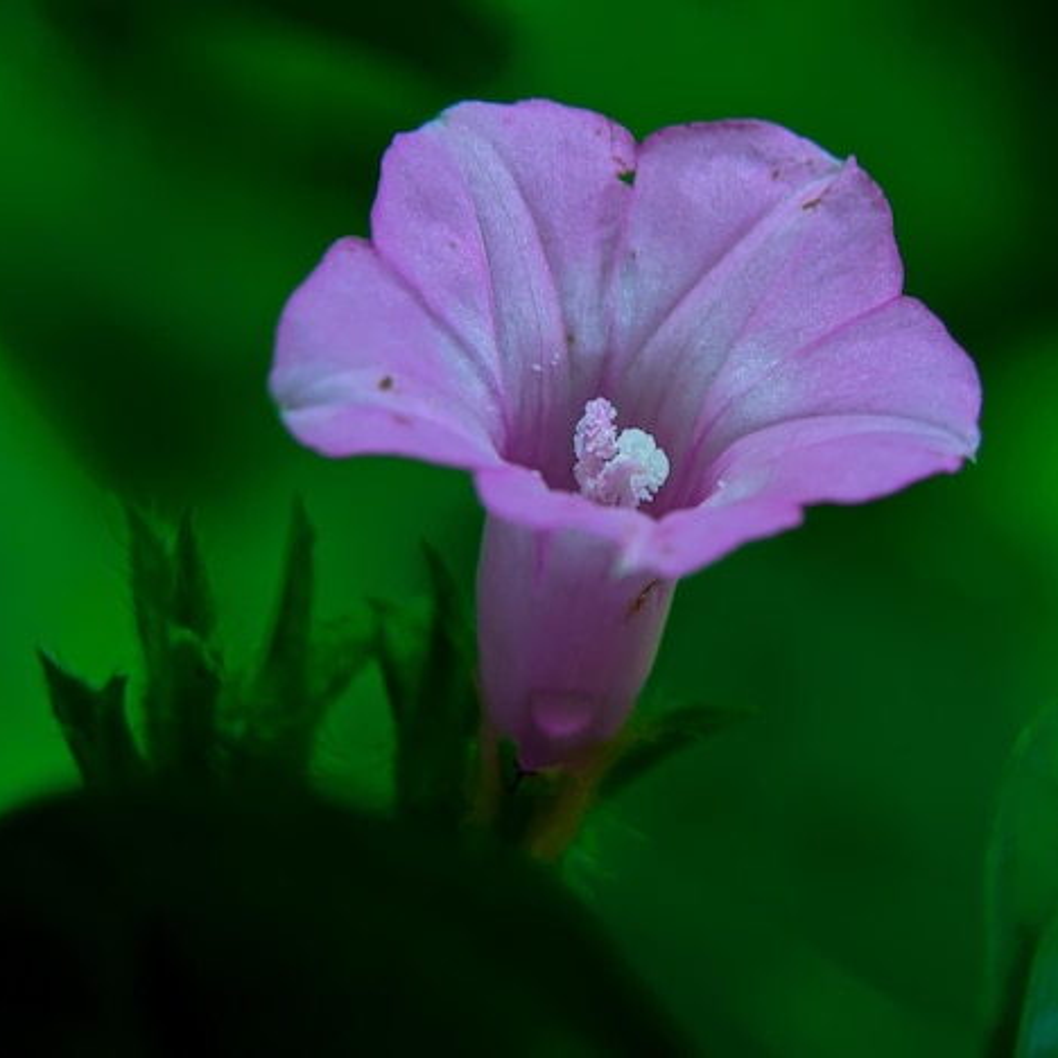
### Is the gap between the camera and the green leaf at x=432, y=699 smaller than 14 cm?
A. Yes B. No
A

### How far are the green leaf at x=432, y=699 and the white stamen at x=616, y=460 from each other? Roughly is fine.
1 cm

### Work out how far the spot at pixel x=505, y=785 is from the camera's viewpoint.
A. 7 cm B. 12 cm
A

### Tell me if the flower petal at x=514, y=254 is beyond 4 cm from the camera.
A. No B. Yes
B

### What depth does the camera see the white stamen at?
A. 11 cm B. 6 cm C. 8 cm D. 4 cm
C

